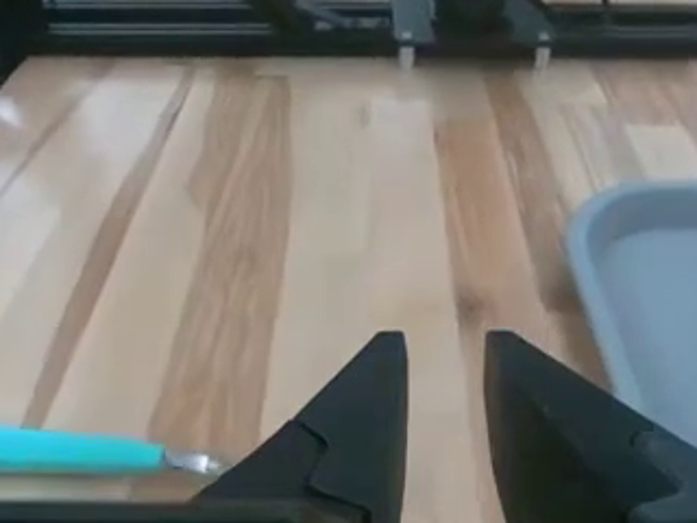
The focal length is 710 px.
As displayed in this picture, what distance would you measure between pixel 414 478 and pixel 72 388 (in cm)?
15.2

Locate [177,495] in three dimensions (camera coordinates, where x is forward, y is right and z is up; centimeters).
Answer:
(27.1, -6.4, -8.8)

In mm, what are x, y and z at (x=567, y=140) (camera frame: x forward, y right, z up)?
(462, 146, 81)

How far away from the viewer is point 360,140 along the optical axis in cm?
46.4

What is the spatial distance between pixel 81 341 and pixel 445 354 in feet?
0.550

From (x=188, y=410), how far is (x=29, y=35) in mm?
397

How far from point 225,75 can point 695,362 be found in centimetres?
38.5

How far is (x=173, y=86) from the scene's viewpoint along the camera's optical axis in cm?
52.6

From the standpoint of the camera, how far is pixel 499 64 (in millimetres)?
547

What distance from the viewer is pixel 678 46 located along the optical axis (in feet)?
1.811

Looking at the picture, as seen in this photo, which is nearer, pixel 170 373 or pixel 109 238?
pixel 170 373

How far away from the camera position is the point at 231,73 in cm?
54.1

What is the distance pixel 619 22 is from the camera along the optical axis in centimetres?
57.6

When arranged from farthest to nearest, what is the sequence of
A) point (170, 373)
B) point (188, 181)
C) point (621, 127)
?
1. point (621, 127)
2. point (188, 181)
3. point (170, 373)

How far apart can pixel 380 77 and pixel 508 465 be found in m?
0.472

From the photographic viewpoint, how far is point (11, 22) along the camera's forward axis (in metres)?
0.547

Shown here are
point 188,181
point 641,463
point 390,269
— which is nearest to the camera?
point 641,463

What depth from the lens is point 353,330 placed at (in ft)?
1.100

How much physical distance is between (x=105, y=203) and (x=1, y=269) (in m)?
0.069

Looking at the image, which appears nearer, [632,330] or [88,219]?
[632,330]

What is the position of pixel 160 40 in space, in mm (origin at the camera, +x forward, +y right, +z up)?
(558, -149, 175)

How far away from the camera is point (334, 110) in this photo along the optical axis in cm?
49.5

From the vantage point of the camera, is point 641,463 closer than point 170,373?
Yes
